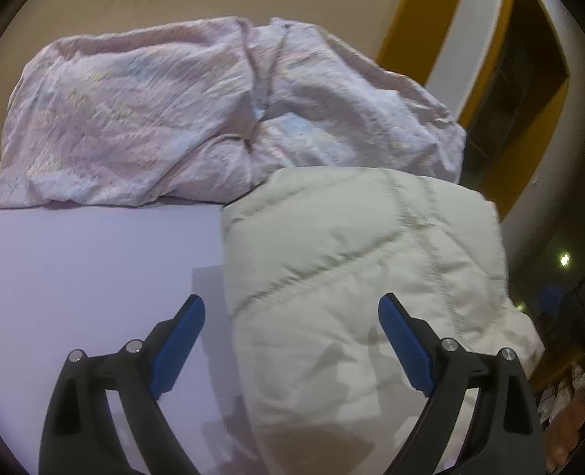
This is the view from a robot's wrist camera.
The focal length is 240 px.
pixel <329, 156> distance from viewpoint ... 39.6 cm
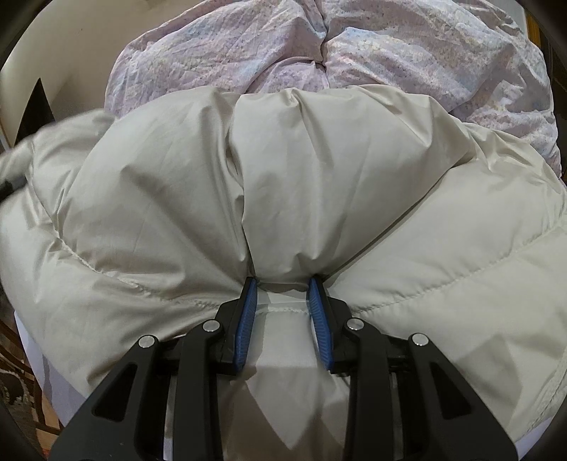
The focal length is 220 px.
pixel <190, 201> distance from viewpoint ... 10.4 cm
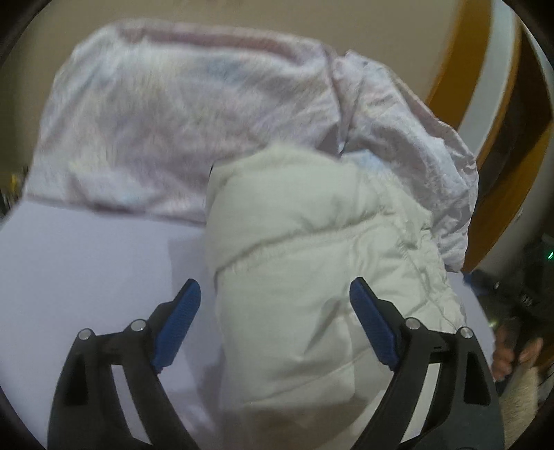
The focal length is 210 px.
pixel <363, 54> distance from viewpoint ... 32.0 cm
